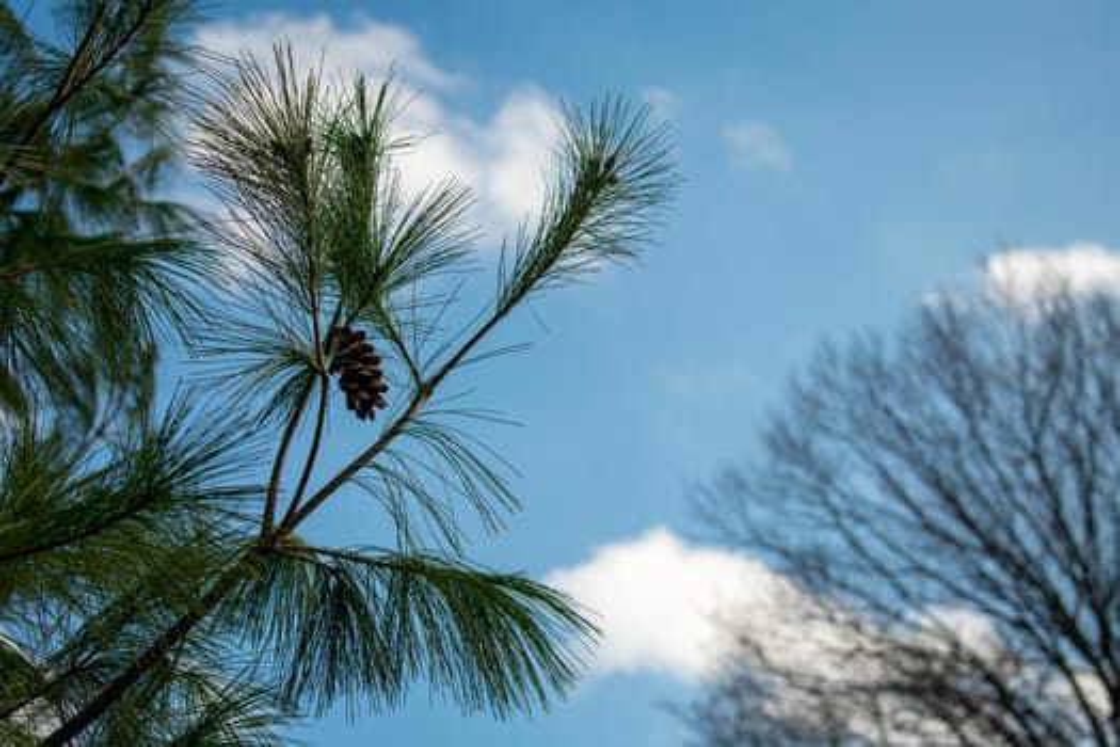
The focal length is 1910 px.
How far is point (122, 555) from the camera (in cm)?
148.6
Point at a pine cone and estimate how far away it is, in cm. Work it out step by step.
Pixel: (357, 370)
Endpoints: (340, 327), (372, 419)
Span in the image = √((372 - 340)² + (419 - 327)²) = 97 px
Actual span ≈ 8.5 cm
Distance = focal length × actual span / span in the image = 1910 × 8.5 / 97 = 167.4 cm
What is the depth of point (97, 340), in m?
1.938
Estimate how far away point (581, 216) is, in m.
1.841
